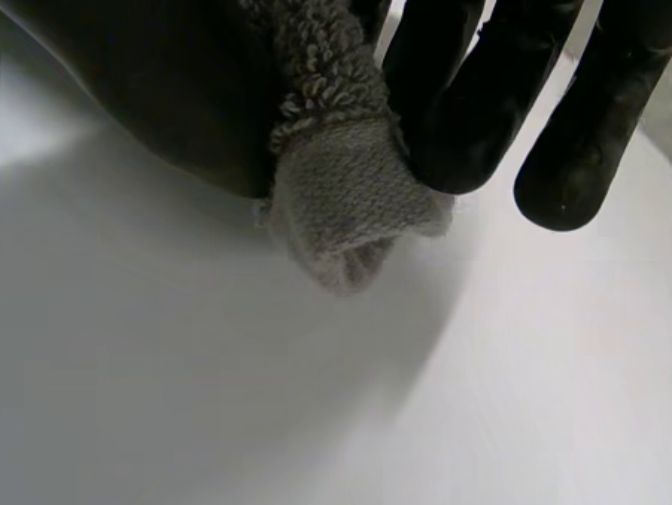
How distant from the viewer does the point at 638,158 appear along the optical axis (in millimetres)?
492

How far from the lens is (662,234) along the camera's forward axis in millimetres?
397

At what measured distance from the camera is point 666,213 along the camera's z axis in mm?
441

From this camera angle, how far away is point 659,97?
21.46 inches

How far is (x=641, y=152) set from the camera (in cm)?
51.3

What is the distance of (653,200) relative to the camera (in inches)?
17.33
